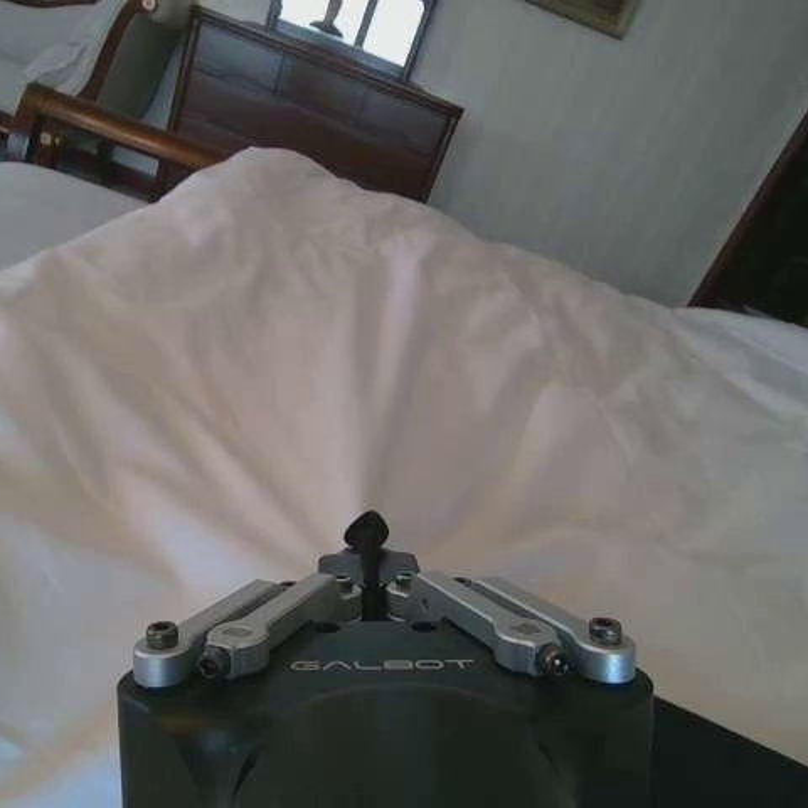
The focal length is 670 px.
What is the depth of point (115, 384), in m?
0.33
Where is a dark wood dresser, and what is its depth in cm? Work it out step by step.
Position in the image: (253, 85)
Edges: (181, 69), (444, 151)
Size in the image = √((444 − 181)² + (151 − 69)²) = 275 px
Real size ≈ 114.5 cm
Depth = focal length × real size / size in the image = 670 × 114.5 / 275 = 279.0 cm
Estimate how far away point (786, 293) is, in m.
3.23
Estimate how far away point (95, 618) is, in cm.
21.2
